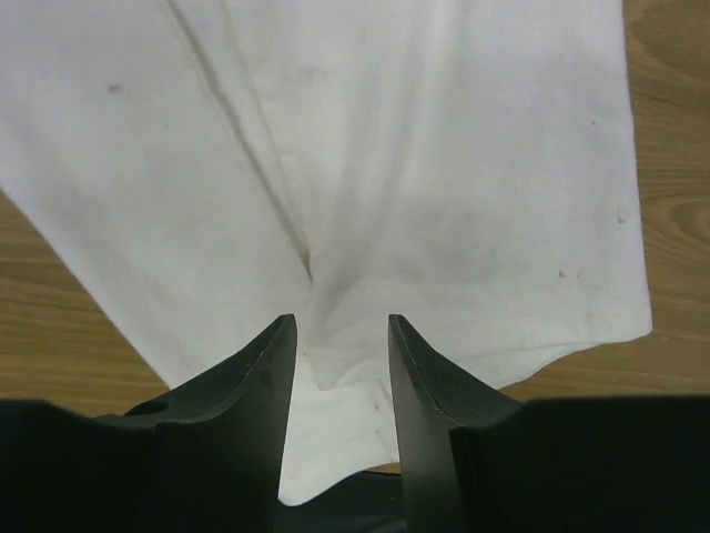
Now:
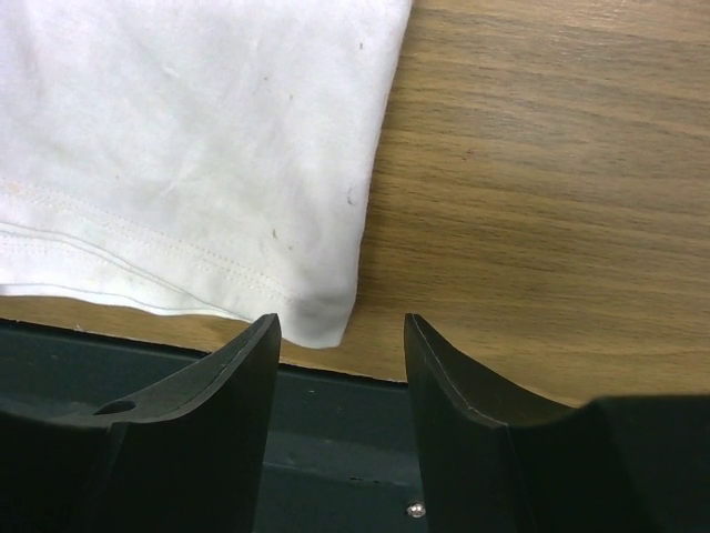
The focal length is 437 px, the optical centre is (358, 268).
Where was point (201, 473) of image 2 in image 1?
on the gripper
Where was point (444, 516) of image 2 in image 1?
on the gripper
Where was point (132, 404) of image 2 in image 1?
on the gripper
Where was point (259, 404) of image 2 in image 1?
on the gripper
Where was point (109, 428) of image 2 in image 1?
on the gripper
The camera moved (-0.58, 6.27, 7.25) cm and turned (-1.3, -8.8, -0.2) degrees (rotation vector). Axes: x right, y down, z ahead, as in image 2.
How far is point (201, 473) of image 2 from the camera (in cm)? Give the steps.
Same point in image 1: it moves with the camera, so can't triangulate
Depth by eye ~ 7.8 cm
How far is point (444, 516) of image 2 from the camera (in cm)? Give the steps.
Same point in image 1: it moves with the camera, so can't triangulate
Depth by eye ~ 8.7 cm
